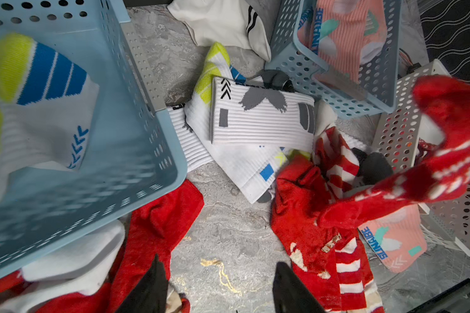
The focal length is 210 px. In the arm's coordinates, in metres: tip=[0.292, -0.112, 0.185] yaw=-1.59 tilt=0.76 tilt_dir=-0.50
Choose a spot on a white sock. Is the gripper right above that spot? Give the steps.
White sock: pixel (218, 16)
Going straight down, the gripper lands at: (165, 229)
Offset right in the picture ~ 0.064 m
Offset up in the picture ~ 0.281 m
Picture right, in the arm's axes = (cos(yaw), sin(yaw)) = (cos(-1.59), sin(-1.59)) = (-0.019, -1.000)
Picture up, in the arm's axes = (-sin(yaw), cos(yaw)) = (1.000, -0.019)
Move = offset right * picture right + offset up * picture up = 0.064 * (-0.019, -1.000) + 0.281 * (1.000, -0.019) = (0.280, -0.069) m
Goal = tip + move = (0.292, -0.112) + (0.280, -0.069) = (0.572, -0.181) m
Length of the move = sqrt(0.280**2 + (-0.069)**2) = 0.288 m
Lined up (within 0.02 m)? 0.288 >= 0.02, so no
